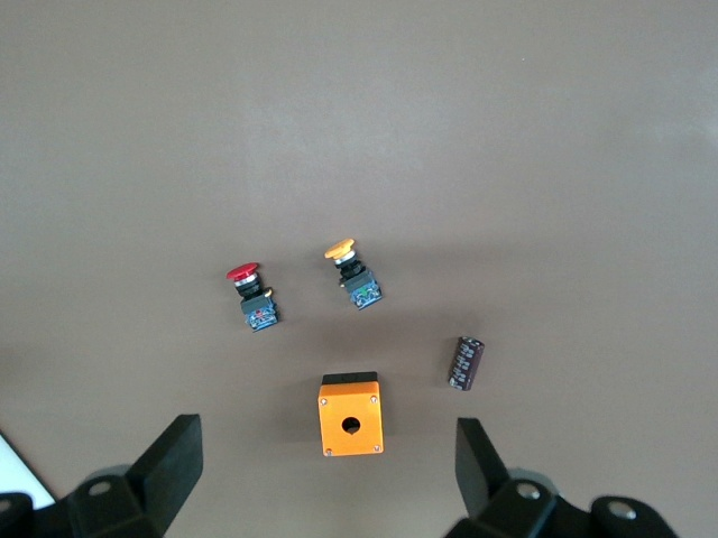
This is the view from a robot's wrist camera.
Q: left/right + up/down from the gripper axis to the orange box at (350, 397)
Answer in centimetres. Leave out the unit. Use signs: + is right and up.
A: [0.1, -12.6]
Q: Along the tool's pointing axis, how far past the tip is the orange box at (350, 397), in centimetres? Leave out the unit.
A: 32.8
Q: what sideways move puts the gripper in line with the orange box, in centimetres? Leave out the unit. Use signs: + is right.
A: 0.1
